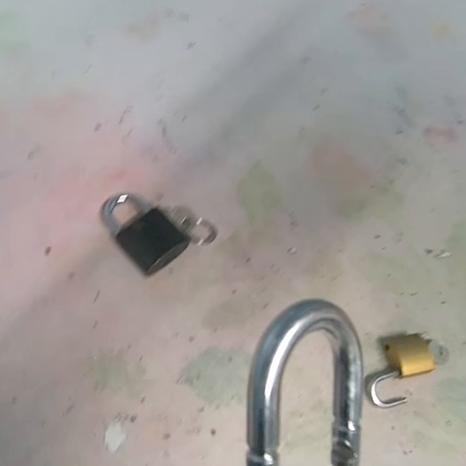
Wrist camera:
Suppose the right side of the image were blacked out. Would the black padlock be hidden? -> No
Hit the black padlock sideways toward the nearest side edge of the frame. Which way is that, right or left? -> Left
